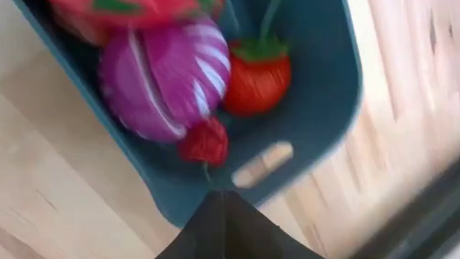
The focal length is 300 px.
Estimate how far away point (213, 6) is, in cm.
10.4
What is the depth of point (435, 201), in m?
0.277
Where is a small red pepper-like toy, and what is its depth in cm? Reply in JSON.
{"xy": [202, 147], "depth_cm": 13.4}
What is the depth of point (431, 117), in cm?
25.3
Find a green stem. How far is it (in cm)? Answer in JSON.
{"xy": [269, 10], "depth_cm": 13.5}
